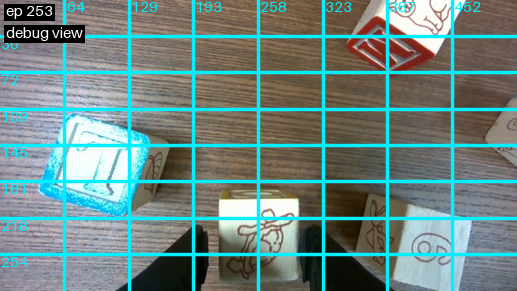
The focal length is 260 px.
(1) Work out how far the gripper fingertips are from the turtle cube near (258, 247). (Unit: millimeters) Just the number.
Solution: 4
